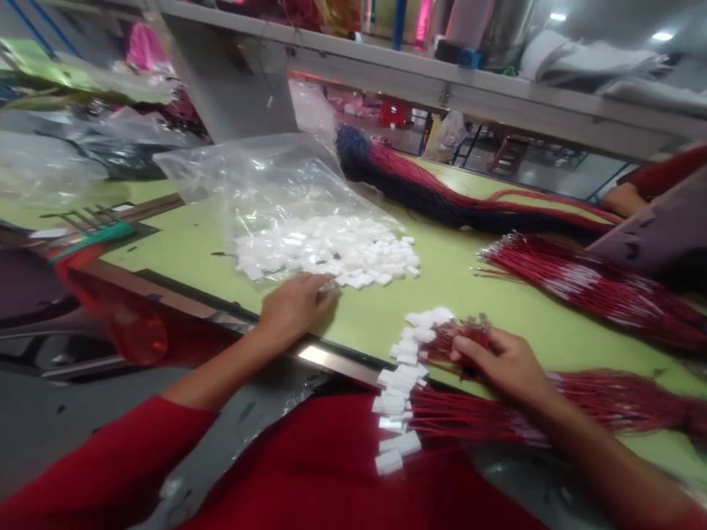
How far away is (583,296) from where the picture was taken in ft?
1.090

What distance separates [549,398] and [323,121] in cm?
97.2

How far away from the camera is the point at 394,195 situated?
64.6 cm

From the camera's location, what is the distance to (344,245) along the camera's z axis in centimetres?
45.4

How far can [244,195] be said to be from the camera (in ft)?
1.534

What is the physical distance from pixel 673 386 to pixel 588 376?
18.2cm

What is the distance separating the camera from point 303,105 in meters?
0.704

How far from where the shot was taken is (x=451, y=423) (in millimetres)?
262

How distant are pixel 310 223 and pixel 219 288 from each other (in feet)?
0.691

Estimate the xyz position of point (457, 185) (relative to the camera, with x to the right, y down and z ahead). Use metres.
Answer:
(0.351, -0.358, 0.729)

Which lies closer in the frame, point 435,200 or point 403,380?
point 403,380

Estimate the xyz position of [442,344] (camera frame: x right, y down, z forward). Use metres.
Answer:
(0.130, 0.156, 0.320)

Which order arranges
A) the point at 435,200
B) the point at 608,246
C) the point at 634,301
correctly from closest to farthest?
the point at 634,301 < the point at 608,246 < the point at 435,200

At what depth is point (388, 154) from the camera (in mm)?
873

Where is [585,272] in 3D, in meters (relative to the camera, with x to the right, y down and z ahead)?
(0.450, 0.020, 0.358)

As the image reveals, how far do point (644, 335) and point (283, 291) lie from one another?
60.2 centimetres

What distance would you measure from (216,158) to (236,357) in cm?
37.8

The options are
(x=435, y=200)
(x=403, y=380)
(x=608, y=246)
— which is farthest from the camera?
(x=435, y=200)

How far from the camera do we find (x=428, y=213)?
581 millimetres

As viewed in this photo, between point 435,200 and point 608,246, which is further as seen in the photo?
point 435,200

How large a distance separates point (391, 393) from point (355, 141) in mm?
1000

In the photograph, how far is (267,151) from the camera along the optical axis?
1.529 ft
